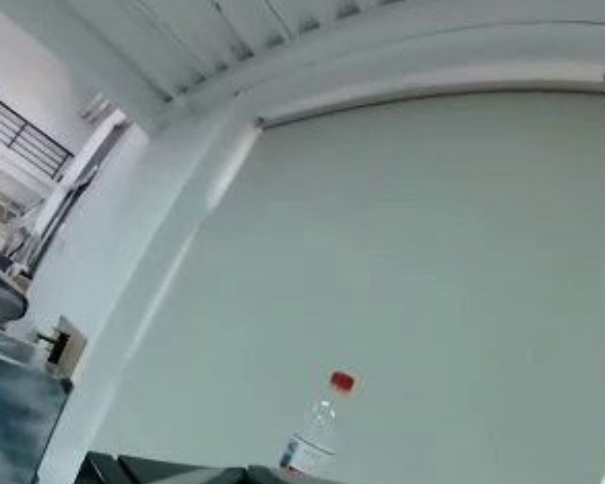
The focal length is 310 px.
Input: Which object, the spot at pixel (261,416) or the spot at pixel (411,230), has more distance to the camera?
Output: That's the spot at pixel (411,230).
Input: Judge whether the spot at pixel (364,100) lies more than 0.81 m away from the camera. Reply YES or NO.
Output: YES
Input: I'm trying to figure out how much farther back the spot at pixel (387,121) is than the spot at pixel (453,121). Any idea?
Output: Around 0.20 m, I think.
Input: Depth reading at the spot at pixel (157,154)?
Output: The spot at pixel (157,154) sits about 2.19 m away.
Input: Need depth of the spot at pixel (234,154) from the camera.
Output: 1.88 m, roughly.
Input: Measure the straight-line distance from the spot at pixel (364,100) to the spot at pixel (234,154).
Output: It's about 0.79 m.
